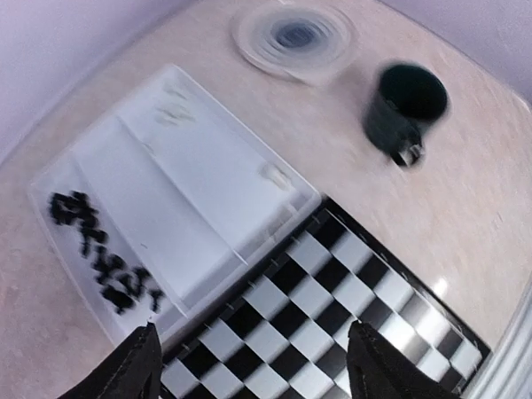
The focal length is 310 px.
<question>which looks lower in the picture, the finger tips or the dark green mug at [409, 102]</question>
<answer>The finger tips.</answer>
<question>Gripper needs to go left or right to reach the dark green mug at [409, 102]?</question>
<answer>Right.</answer>
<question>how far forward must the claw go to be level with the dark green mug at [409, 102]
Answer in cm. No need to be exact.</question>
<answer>~30 cm.</answer>
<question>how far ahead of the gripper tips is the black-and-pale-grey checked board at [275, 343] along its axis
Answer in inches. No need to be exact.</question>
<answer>~5 in.</answer>
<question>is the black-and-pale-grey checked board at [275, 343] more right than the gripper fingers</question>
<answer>Yep.</answer>
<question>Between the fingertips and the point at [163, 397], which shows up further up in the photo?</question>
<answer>The fingertips.</answer>
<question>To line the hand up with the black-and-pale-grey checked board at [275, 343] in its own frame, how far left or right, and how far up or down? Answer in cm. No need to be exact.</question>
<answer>Right 2 cm and down 18 cm.</answer>
